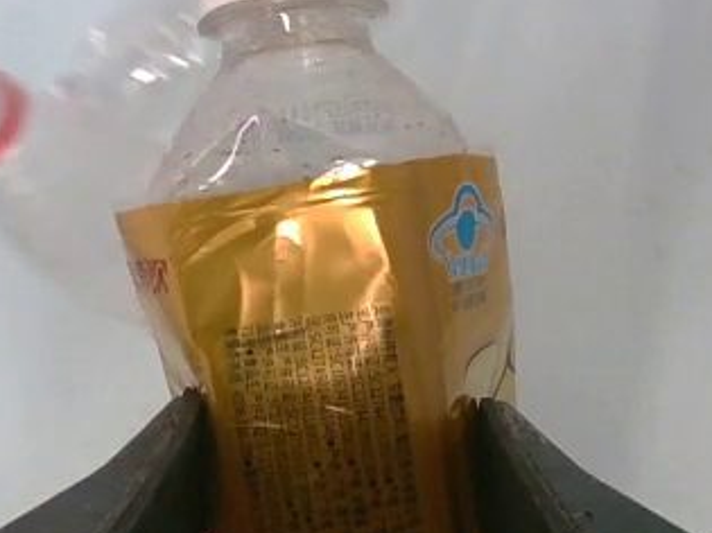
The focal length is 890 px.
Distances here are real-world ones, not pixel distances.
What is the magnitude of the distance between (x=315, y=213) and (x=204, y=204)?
0.017 m

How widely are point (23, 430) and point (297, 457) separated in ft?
1.303

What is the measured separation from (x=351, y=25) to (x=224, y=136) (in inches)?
1.33

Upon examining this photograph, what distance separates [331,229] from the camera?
0.416ft

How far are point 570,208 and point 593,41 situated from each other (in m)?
0.088

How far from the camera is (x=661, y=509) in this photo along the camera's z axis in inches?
13.44

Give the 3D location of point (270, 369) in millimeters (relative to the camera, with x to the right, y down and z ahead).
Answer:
(-12, 15, 128)

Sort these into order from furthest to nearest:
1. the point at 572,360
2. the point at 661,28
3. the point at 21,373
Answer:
the point at 21,373 > the point at 661,28 > the point at 572,360

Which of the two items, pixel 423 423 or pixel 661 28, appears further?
pixel 661 28

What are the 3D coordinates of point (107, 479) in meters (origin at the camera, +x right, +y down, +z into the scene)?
(-0.030, 0.025, 0.104)

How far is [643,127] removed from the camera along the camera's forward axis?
405 mm

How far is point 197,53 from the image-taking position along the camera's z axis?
1.735ft

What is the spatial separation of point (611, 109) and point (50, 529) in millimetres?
372

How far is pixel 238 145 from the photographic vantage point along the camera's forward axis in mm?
140

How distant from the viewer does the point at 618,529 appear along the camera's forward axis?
0.088 meters

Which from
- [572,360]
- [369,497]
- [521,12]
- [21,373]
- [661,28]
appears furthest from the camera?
[21,373]

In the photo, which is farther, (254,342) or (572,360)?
(572,360)

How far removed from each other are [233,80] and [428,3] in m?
0.346

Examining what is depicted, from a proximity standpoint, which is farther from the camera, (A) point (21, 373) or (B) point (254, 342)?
(A) point (21, 373)

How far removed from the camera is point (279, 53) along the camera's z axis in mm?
153

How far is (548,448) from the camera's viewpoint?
113 millimetres

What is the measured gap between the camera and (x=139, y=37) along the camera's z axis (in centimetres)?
55.8

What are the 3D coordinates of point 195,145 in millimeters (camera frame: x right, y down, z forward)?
(-26, -20, 147)
